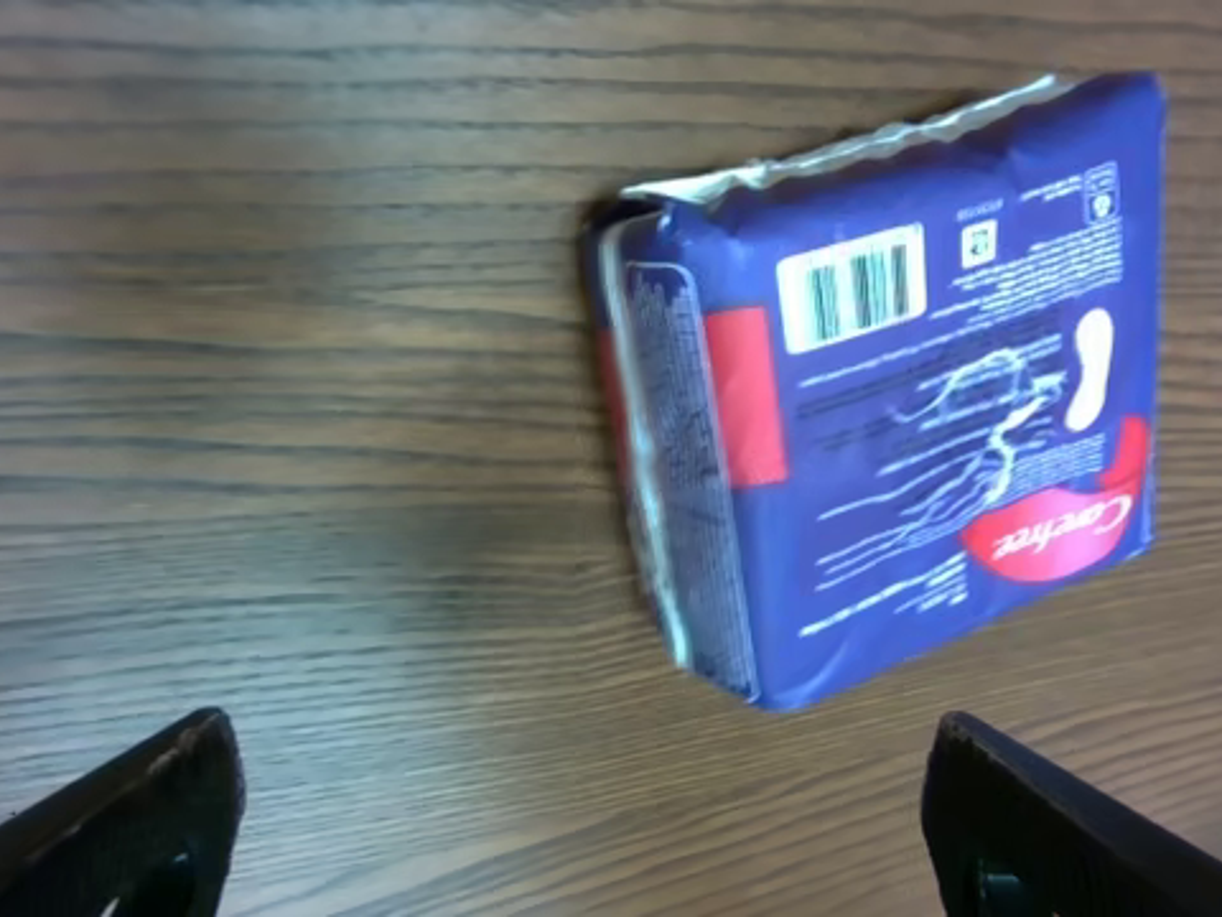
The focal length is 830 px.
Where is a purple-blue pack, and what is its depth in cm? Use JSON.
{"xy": [894, 383], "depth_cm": 17.5}
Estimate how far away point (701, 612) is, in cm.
19.9
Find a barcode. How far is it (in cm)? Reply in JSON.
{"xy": [859, 289], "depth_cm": 16.6}
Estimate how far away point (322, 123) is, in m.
0.174
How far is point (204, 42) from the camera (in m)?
0.162
